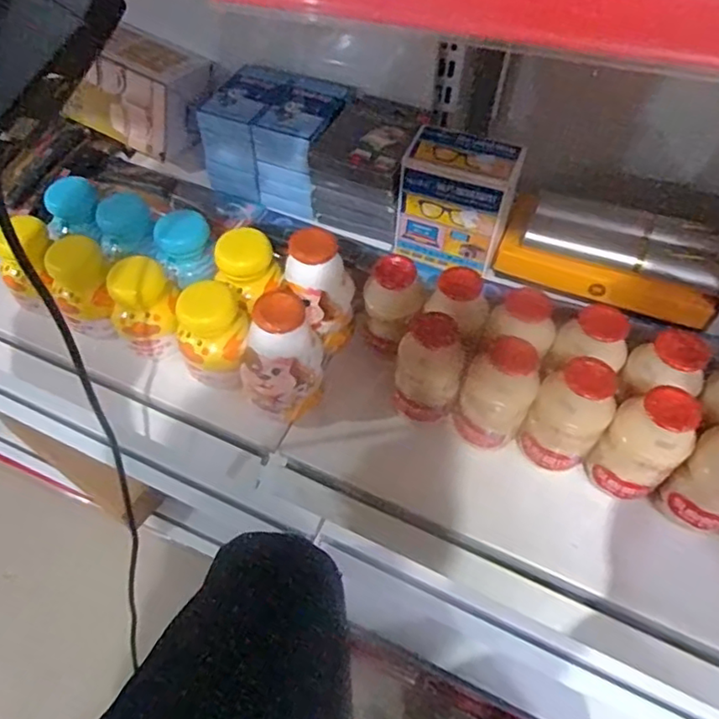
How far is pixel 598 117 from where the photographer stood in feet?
1.928

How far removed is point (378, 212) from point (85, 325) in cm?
26.8

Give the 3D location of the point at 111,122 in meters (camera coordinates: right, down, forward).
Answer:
(-0.263, -0.252, 0.606)

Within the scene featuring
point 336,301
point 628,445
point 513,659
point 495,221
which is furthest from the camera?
point 513,659

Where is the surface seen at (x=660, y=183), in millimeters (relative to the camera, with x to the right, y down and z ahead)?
(287, -170, 603)

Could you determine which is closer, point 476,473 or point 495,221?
point 476,473

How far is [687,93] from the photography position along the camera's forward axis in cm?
55.7

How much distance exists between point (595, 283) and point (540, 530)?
0.211 metres

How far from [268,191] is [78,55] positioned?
1.274 ft

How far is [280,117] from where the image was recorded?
0.535 meters

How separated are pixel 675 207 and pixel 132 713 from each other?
68.0cm

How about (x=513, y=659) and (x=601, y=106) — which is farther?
(x=513, y=659)

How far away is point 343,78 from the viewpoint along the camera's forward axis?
22.53 inches

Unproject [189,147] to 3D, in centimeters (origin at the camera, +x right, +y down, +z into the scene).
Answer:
(-18.8, -23.4, 63.8)

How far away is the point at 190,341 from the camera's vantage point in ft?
1.428

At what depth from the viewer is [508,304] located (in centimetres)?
42.8

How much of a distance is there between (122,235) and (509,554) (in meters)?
0.386

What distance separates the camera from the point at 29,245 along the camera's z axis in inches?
17.56

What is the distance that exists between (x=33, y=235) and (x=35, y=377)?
134 millimetres

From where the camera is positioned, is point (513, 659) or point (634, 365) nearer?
point (634, 365)

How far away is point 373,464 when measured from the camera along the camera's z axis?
1.473ft

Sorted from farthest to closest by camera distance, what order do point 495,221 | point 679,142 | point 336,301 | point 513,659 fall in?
1. point 513,659
2. point 679,142
3. point 495,221
4. point 336,301

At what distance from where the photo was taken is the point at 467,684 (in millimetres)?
973
